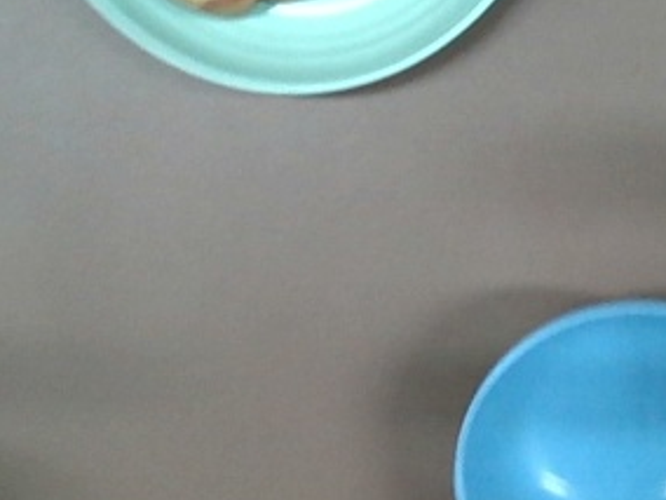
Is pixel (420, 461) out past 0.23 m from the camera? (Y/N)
Y

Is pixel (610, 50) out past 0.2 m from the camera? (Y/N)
Y

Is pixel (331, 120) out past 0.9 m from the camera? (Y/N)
N

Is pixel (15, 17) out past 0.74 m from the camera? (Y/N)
N

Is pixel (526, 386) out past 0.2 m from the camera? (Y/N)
Y

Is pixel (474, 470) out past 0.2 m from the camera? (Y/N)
Y

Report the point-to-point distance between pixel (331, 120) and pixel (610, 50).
0.12 m

